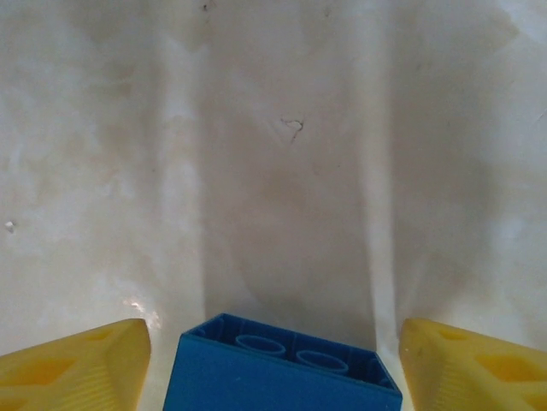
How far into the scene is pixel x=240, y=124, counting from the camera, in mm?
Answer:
It's about 114 millimetres away.
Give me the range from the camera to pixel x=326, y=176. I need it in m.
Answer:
0.107 metres.
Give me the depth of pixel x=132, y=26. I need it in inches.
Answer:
Depth: 5.0 inches.
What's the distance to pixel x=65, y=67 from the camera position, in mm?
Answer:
The depth is 127 millimetres.
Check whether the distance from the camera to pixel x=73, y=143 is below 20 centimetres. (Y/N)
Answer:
Y.
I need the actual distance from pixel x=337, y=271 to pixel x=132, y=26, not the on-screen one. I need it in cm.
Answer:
Approximately 11.6 centimetres.
